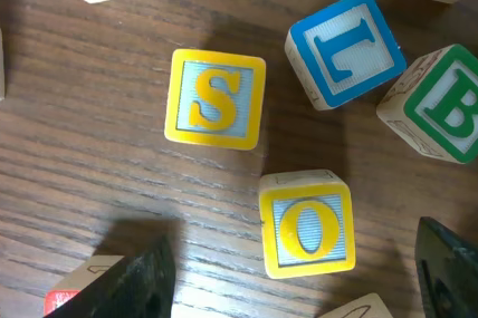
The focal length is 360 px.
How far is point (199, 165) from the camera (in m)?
0.145
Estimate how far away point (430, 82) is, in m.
0.119
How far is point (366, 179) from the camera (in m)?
0.149
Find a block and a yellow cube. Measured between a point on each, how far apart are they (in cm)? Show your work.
Block: pixel (345, 56), depth ~ 11.8 cm
Yellow cube: pixel (216, 92), depth ~ 11.6 cm
Gap across the image ~ 4.3 cm
Depth gap = 11.8 - 11.6 = 0.2 cm
Total distance = sqrt(gap across the image**2 + depth gap**2) = sqrt(4.3**2 + 0.2**2) = 4.3 cm
